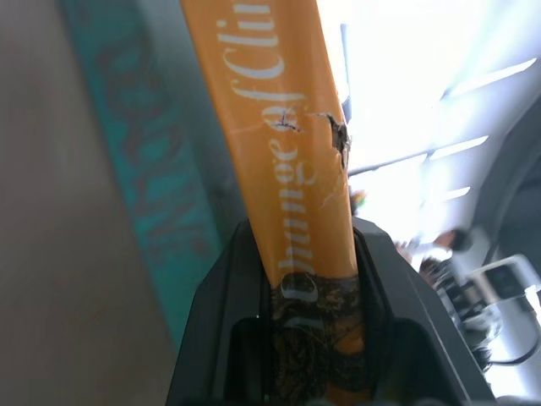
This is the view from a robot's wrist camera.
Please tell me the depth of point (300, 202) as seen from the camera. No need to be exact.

0.06 meters

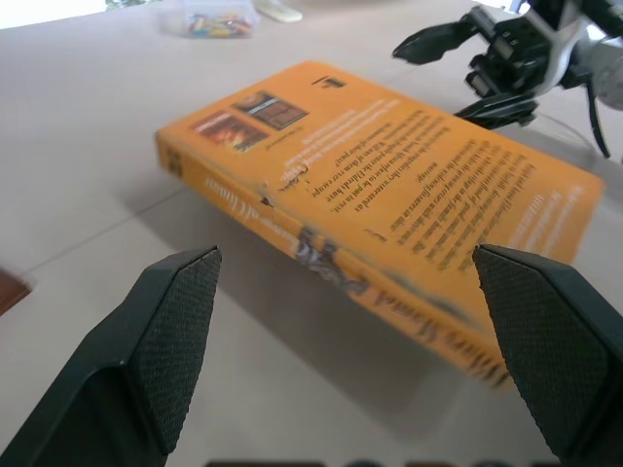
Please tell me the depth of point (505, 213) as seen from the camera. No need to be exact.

0.21 meters

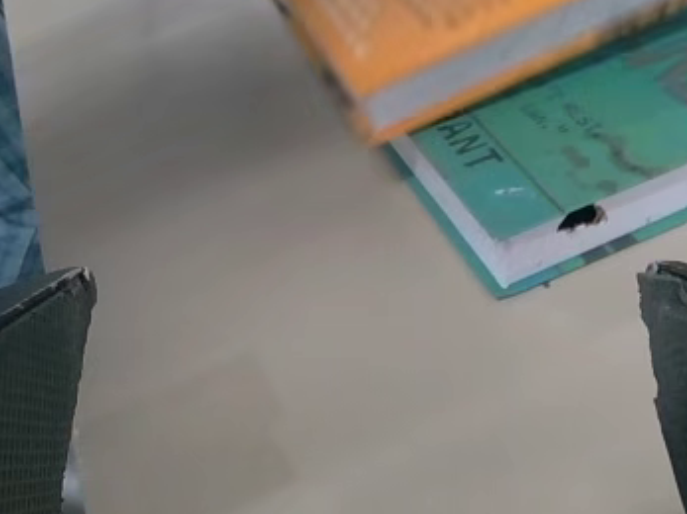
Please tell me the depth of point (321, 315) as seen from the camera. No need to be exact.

0.29 meters

